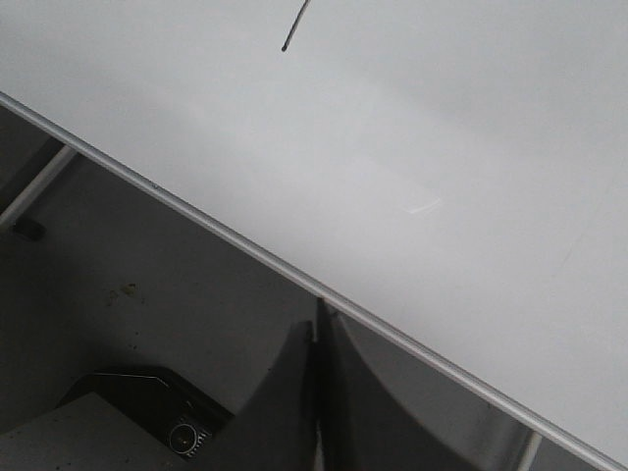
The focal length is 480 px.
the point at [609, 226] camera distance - 12 inches.
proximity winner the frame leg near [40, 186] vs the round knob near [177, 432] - The round knob.
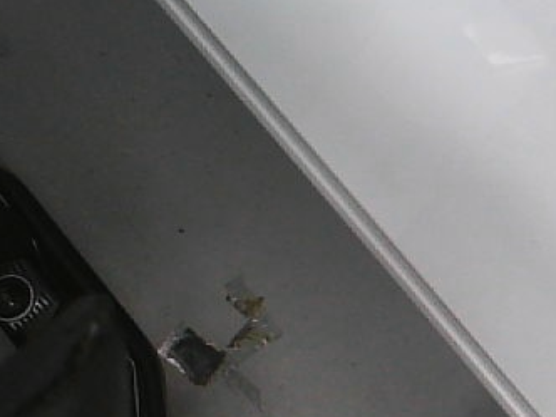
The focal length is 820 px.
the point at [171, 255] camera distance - 44 inches.
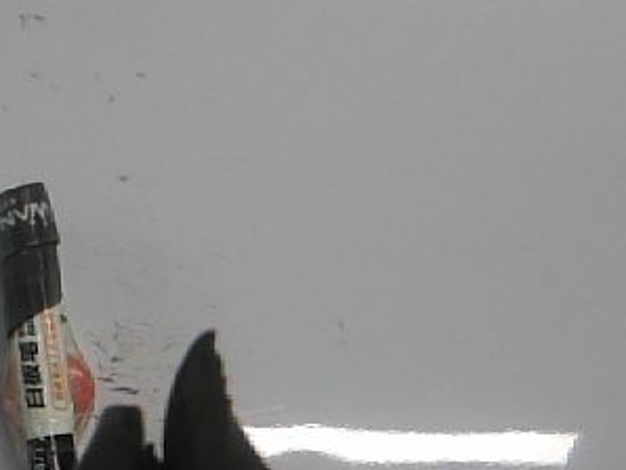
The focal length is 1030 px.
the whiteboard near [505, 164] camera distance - 15 inches.
